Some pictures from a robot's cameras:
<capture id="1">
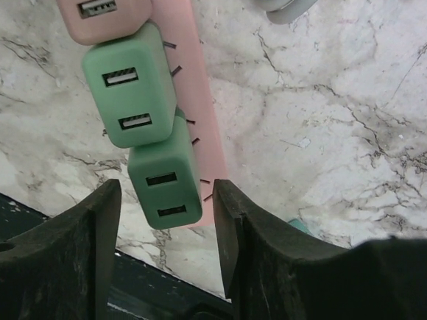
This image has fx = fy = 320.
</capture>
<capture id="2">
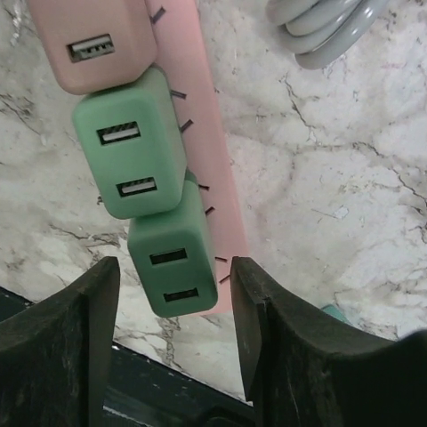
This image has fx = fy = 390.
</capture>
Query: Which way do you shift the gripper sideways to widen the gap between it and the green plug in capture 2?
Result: right
